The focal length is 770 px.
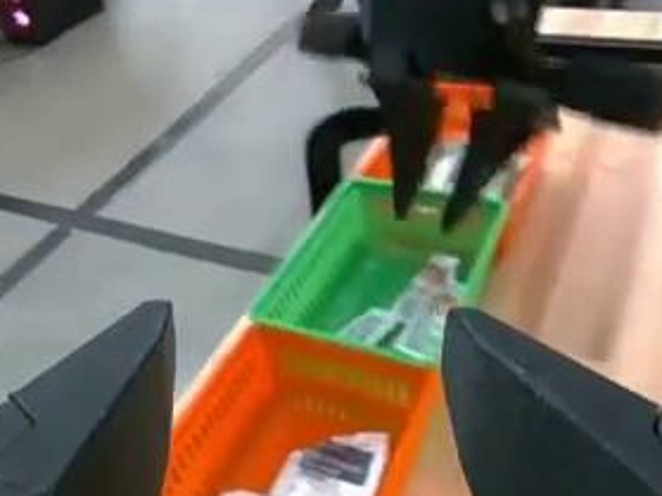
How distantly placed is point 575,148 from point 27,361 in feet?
4.804

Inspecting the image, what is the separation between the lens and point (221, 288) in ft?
6.175

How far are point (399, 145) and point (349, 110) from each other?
23.1cm

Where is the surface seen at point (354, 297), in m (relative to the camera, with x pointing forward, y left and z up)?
(0.523, -0.014, -0.033)

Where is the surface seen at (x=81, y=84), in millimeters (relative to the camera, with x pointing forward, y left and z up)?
(2965, 997, 654)

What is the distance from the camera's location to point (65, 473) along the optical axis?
0.198 ft

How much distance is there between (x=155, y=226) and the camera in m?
2.121

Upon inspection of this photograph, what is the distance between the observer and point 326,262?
513 mm

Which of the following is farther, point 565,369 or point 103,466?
point 565,369

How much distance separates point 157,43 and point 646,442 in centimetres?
331.6

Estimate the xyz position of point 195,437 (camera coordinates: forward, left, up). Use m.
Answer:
(0.394, 0.070, -0.097)

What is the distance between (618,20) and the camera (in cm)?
81.3

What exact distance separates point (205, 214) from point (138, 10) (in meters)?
1.831

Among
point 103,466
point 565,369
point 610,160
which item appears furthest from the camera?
point 610,160

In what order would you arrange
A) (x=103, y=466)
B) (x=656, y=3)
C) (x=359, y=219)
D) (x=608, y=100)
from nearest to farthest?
(x=103, y=466) → (x=608, y=100) → (x=359, y=219) → (x=656, y=3)

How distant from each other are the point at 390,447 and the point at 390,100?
0.604 ft

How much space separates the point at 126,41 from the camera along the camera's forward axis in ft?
10.638

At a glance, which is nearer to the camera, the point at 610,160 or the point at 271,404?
the point at 271,404

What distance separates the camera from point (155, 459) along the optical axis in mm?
90

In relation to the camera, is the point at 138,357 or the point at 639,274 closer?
the point at 138,357

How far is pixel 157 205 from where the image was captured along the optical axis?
2.210 m

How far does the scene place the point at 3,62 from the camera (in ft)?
10.656

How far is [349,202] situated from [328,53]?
0.142 metres
